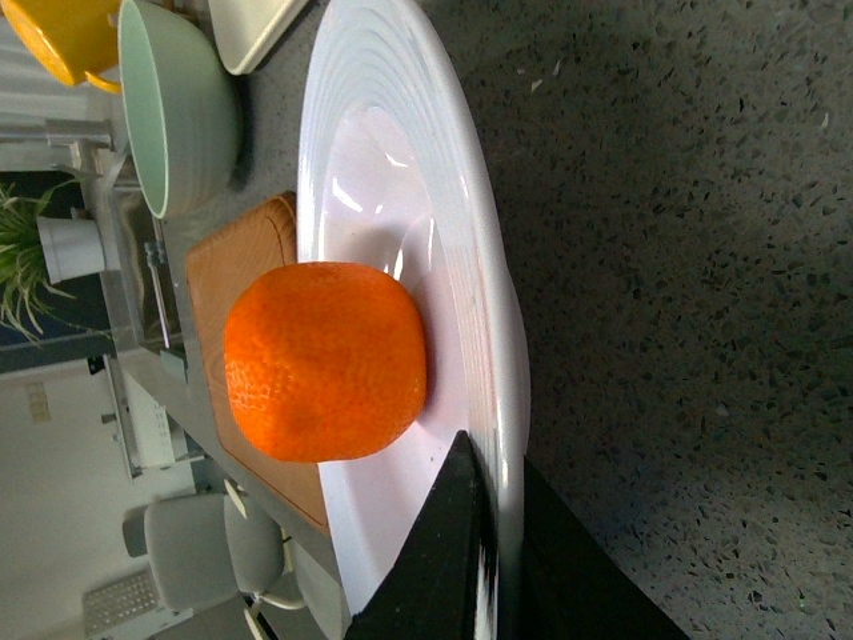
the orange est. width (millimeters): 61
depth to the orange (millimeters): 149
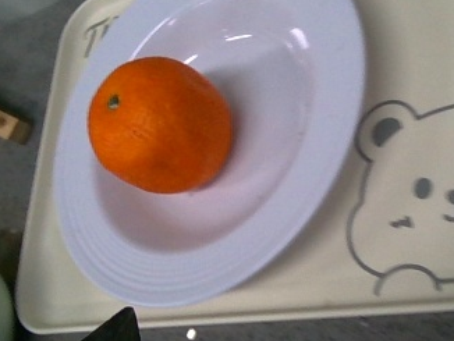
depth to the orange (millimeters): 287
